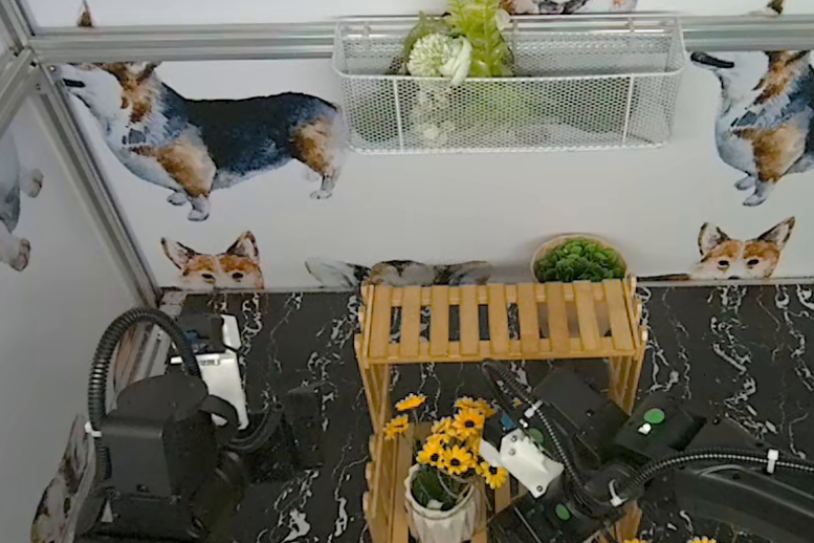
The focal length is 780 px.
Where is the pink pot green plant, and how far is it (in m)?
(567, 257), 1.112 m
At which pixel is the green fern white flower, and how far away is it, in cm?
(459, 43), 83.1 cm
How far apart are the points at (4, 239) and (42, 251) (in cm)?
4.8
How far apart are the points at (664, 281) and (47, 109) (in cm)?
90.9
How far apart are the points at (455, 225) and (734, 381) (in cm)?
47.7
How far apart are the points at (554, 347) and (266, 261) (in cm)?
62.4
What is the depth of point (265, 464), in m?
0.638
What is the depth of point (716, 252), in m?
1.246
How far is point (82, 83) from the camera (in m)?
0.995
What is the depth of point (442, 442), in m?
0.849
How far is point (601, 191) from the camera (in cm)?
114.7
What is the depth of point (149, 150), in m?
1.076
